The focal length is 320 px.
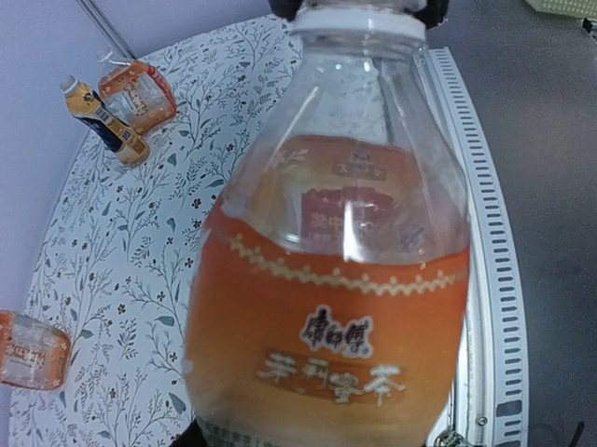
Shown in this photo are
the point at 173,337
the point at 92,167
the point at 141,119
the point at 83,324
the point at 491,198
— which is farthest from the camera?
the point at 92,167

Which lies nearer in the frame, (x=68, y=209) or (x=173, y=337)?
(x=173, y=337)

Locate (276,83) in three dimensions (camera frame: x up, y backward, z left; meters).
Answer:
(0.243, -0.531, 0.034)

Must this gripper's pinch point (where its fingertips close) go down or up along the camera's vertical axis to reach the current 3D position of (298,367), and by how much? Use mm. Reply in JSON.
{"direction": "up", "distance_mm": 30}

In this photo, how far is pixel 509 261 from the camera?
0.969 feet

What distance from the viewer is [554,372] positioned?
22.6 cm

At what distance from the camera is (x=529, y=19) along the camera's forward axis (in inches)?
17.83

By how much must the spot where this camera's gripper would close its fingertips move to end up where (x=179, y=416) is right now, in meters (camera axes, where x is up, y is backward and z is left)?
(-0.189, -0.226, 0.142)

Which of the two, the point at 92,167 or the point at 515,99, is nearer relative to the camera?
the point at 515,99

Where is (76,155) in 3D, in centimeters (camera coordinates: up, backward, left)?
(16.2, -66.6, 55.7)

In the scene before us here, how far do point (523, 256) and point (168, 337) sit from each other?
1.451 ft

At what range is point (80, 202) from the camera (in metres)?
0.559

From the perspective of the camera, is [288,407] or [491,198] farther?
[491,198]

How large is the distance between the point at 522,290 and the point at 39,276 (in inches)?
32.08

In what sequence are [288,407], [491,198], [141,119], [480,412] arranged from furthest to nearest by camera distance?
[141,119] → [491,198] → [480,412] → [288,407]

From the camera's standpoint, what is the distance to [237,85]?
0.564 metres

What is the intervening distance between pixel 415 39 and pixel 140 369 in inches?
17.81

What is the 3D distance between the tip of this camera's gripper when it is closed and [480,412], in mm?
271

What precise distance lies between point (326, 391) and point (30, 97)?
85.2cm

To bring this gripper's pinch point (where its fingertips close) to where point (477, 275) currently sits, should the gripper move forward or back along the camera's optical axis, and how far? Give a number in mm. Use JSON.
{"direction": "forward", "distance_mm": 207}

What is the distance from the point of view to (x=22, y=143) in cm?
52.1

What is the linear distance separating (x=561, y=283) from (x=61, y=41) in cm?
111.6

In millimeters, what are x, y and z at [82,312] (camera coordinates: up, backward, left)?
(-155, -432, 354)

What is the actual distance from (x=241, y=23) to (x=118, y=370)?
0.794 metres

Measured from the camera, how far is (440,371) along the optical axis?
0.044m

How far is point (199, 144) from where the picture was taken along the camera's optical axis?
0.516 meters

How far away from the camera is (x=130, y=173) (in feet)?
1.781
